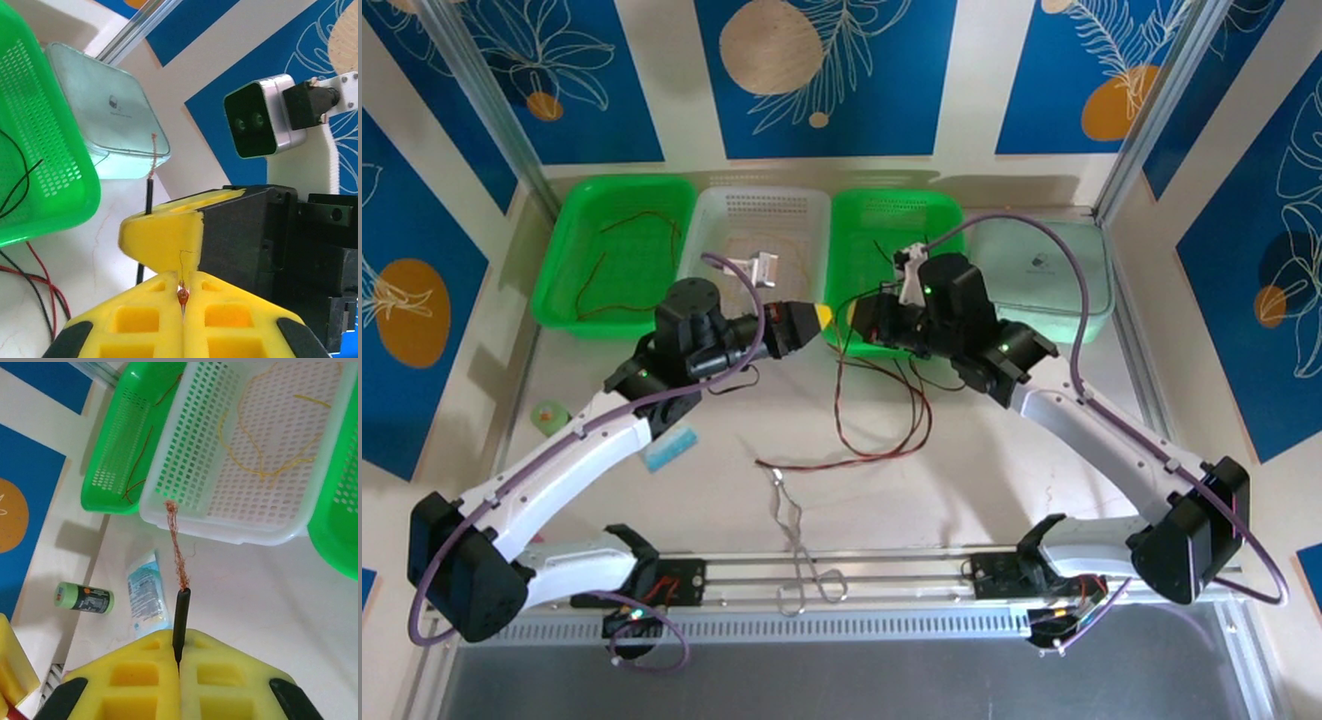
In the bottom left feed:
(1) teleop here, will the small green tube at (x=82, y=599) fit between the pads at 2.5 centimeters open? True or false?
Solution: false
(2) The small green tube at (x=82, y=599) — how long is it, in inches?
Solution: close to 4.5 inches
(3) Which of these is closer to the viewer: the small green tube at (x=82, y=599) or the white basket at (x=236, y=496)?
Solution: The white basket, by the look of it.
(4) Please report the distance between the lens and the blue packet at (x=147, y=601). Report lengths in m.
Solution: About 0.510 meters from the camera.
